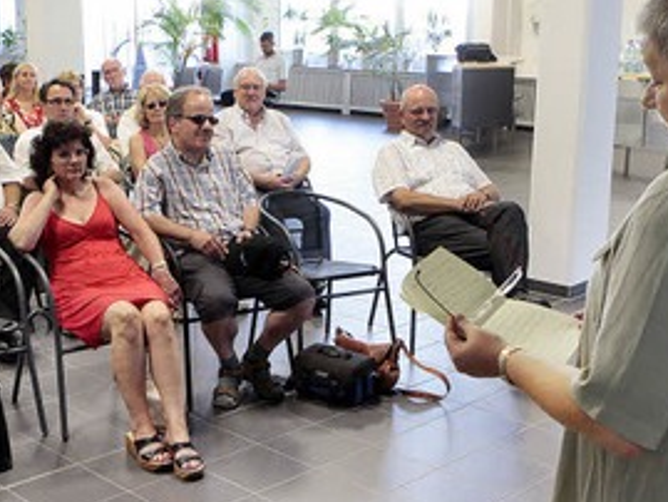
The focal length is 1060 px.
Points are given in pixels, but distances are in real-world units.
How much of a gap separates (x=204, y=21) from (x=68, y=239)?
1306 centimetres

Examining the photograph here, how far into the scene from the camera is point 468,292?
70.1 inches

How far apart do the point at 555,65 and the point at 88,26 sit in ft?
57.1

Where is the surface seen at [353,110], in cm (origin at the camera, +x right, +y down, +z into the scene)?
(29, -220, 1677)

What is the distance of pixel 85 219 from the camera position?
4.09 metres

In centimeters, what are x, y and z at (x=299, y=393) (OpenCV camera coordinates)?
(-15, 59, 444)

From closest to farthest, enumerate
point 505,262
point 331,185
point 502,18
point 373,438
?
point 373,438
point 505,262
point 331,185
point 502,18

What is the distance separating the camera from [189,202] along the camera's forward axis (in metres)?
4.43

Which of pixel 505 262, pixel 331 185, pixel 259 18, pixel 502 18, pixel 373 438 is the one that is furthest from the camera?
pixel 259 18

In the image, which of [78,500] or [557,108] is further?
[557,108]

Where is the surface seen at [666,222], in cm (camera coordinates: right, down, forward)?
(40, -3, 134)

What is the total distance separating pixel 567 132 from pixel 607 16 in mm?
657

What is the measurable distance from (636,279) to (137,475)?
2.61 metres

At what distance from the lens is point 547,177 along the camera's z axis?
6.11 meters

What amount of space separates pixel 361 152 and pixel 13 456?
28.3 ft

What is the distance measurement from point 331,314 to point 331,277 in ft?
3.42

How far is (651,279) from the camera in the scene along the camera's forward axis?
4.36ft

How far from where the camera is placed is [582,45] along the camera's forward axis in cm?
579

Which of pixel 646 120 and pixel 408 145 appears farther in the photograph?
pixel 646 120

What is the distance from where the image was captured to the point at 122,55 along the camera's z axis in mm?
20804

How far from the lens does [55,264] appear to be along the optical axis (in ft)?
13.3

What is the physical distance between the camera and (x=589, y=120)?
19.6 ft

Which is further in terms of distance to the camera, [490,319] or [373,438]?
[373,438]
